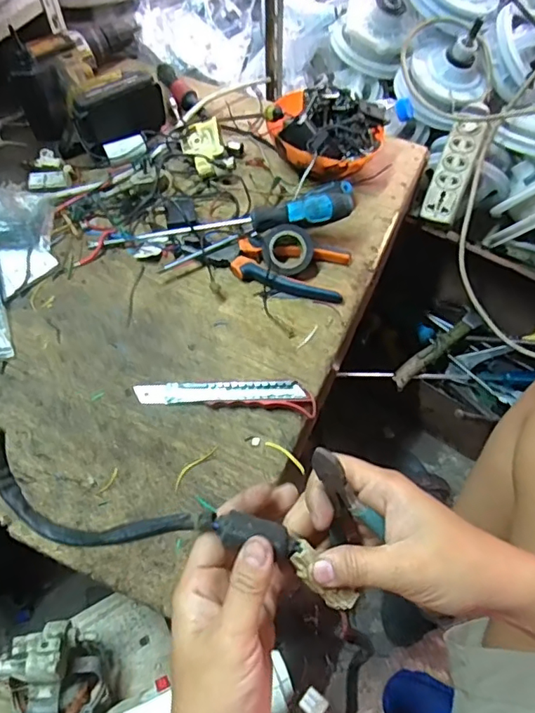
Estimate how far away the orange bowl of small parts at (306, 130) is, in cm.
67.0
